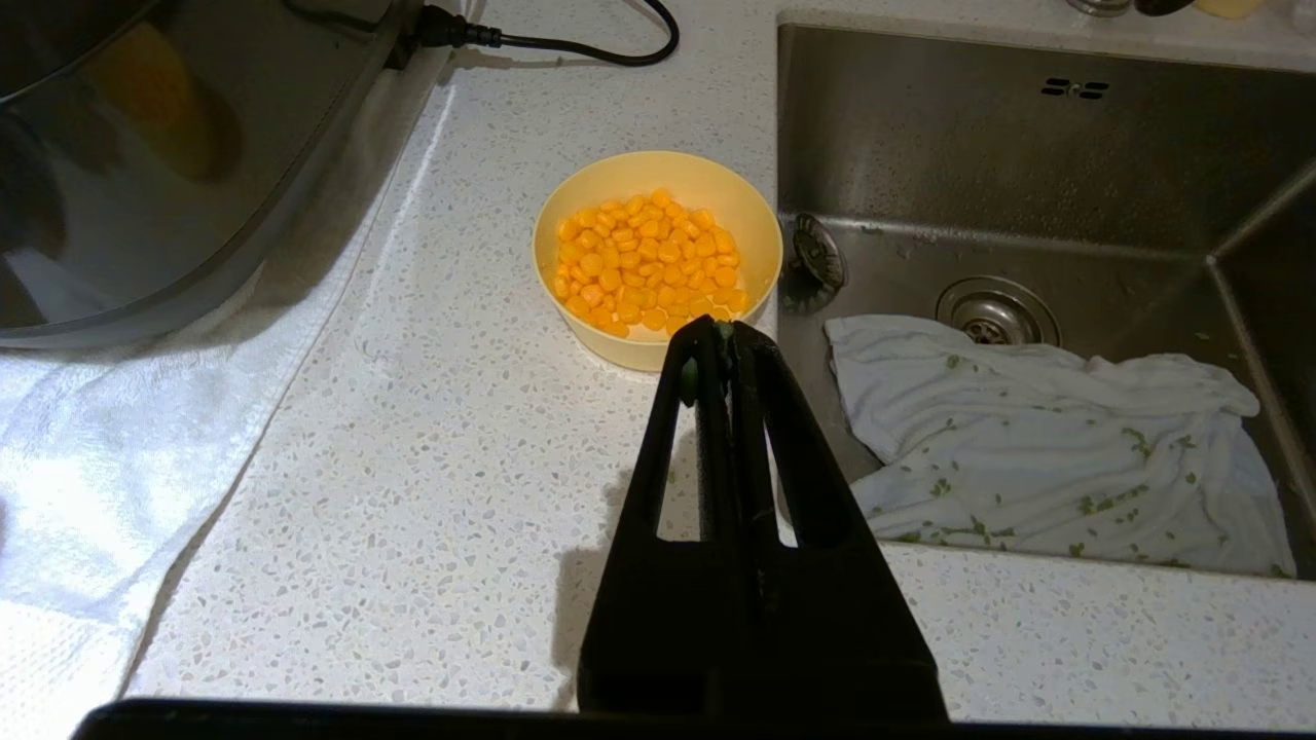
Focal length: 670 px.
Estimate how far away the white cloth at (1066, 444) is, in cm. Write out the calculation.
True size: about 36.4 cm
Opposite edges: (848, 423), (1266, 464)
Size in pixels = sqrt((1266 - 848)^2 + (464 - 423)^2) = 420 px
Distance = focal length * true size / size in pixels = 670 * 36.4 / 420 = 58.1 cm
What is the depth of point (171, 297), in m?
0.275
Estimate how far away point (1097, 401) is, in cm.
56.4
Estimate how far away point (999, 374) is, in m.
0.569
